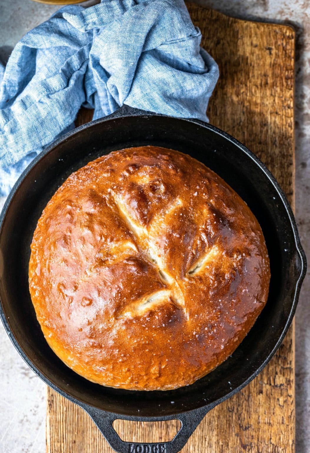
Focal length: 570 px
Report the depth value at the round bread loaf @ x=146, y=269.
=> about 55.1 centimetres
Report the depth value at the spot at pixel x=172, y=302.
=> about 55.3 centimetres
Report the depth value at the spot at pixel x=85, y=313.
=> about 55.3 centimetres
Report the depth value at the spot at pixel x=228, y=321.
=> about 57.1 centimetres
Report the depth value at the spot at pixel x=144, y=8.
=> about 63.4 centimetres
